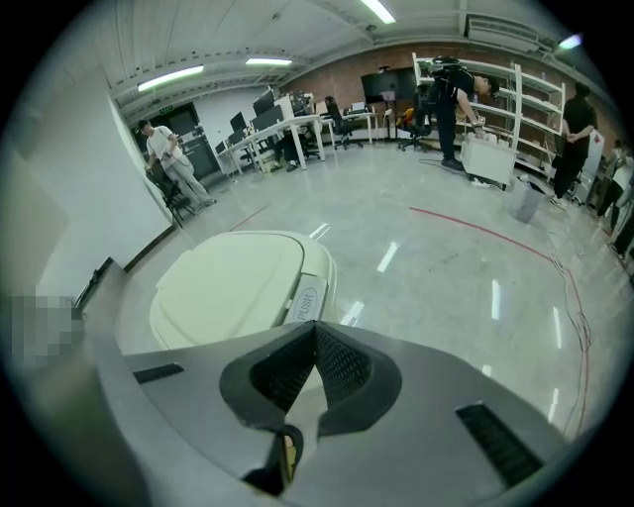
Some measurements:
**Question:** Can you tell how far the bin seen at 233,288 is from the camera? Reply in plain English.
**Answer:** Its depth is about 14 centimeters.

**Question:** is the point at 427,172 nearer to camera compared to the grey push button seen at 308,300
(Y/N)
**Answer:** N

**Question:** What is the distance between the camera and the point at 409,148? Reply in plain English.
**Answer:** It's about 229 centimeters away.

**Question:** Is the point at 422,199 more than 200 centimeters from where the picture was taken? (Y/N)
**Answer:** N

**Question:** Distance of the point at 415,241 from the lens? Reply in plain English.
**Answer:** 64 centimeters from the camera.

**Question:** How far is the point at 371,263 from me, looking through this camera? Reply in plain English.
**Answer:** 61 centimeters.

